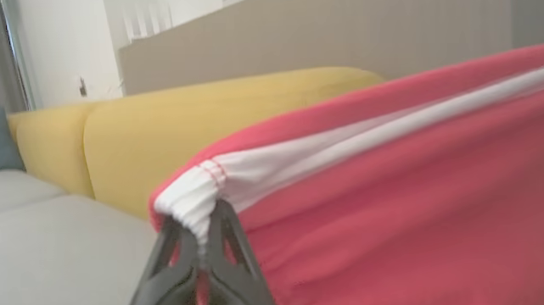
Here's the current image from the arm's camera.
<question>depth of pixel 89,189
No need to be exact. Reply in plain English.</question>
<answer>Seen from the camera, pixel 89,189 lies at a depth of 1.6 metres.</answer>
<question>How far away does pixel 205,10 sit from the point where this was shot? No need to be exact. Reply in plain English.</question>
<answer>In this image, the depth of pixel 205,10 is roughly 1.7 metres.</answer>
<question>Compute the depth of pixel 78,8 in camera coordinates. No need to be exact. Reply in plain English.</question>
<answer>From the lens, pixel 78,8 is about 2.0 metres away.</answer>
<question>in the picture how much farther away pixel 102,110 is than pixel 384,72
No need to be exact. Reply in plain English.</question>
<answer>The depth offset of pixel 102,110 relative to pixel 384,72 is 0.5 metres.</answer>
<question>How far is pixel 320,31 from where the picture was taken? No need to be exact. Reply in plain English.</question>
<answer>Pixel 320,31 appears at a camera distance of 1.0 metres.</answer>
